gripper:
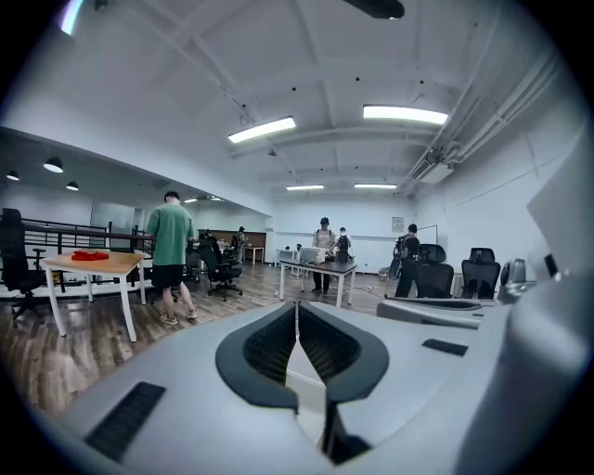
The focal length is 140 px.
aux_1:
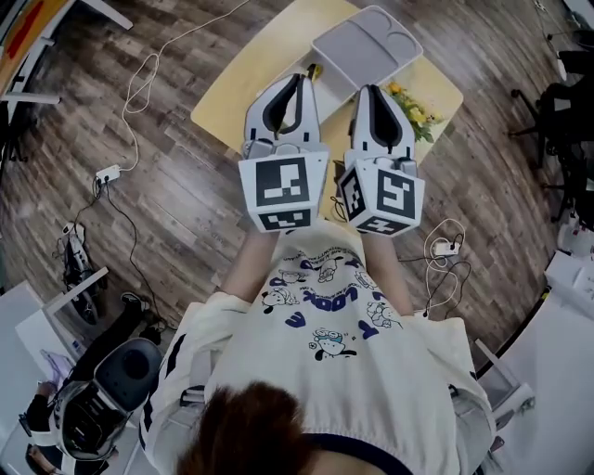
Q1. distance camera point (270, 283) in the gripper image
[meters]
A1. 3.32 m

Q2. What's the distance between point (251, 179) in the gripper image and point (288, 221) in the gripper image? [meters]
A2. 2.20 m

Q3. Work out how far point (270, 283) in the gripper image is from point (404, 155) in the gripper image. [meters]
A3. 4.73 m

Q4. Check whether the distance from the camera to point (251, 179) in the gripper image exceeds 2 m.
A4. yep

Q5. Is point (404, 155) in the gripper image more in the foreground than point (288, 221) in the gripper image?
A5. yep

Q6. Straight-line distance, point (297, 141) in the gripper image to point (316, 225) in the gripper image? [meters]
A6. 3.20 m

